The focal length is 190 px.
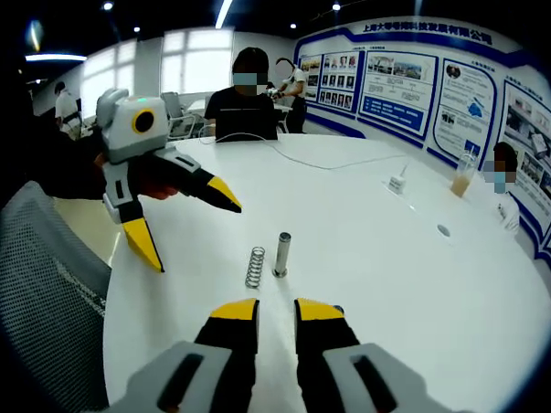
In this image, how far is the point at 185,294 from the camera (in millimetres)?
174

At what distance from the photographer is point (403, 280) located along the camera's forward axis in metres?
0.20

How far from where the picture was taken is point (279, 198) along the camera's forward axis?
35.0cm

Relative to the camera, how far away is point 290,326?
15.9cm

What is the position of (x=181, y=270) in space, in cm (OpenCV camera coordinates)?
(-11.1, 7.6, 19.9)

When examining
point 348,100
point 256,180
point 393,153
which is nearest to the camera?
point 256,180

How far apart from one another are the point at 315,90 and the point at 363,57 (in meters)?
1.43

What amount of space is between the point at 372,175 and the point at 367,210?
209 millimetres

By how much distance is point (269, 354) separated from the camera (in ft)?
0.44

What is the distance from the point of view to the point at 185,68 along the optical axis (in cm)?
317.7

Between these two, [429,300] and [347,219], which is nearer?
[429,300]

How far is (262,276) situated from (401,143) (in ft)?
8.16

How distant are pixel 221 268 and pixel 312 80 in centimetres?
420.4

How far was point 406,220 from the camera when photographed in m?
0.33

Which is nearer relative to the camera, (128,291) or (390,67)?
(128,291)

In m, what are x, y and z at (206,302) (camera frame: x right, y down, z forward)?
(-0.071, 0.099, 0.172)

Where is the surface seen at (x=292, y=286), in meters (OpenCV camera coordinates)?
(0.019, 0.088, 0.200)

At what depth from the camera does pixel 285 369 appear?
4.78 inches

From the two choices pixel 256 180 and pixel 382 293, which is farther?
pixel 256 180

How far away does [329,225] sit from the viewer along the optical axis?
29.7 cm

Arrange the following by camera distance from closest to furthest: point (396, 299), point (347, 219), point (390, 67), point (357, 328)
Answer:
point (357, 328)
point (396, 299)
point (347, 219)
point (390, 67)

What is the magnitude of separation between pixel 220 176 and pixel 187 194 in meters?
0.21

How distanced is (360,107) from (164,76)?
13.428 feet
